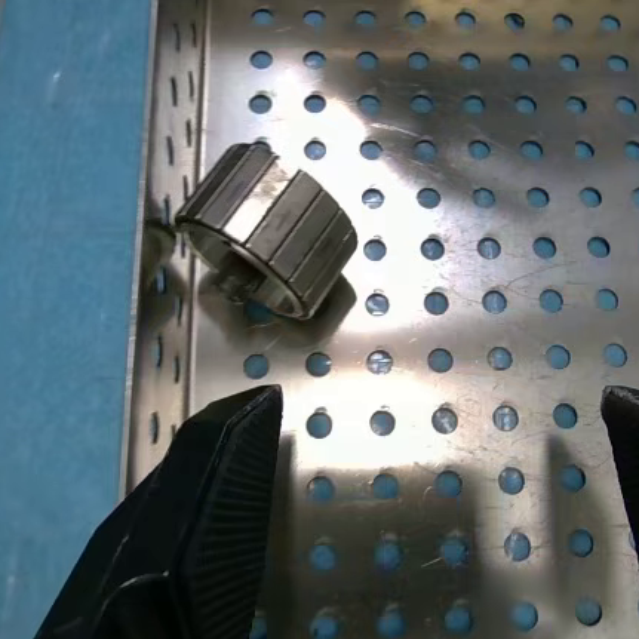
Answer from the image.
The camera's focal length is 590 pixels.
The real-world width of the shiny round metal roller is close to 3.2cm.
Looking through the camera, the shiny round metal roller is about 11.3cm away.
